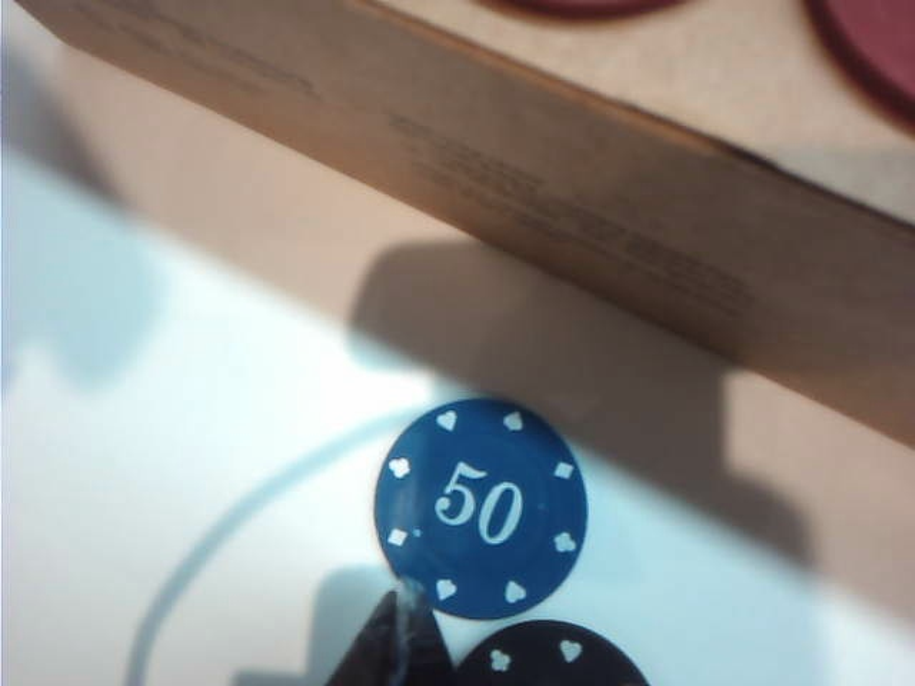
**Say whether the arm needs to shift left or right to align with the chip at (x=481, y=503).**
right

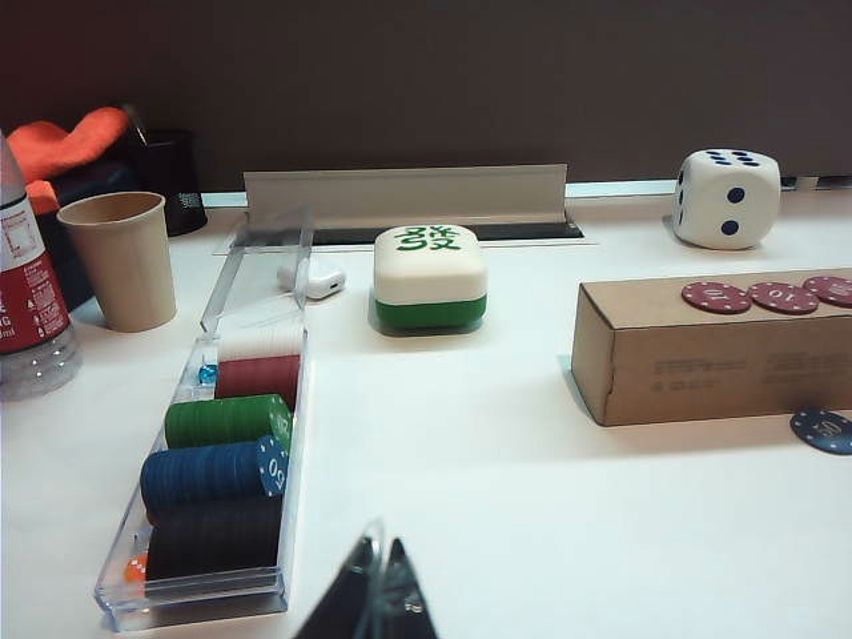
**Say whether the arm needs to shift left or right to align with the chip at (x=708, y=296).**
right

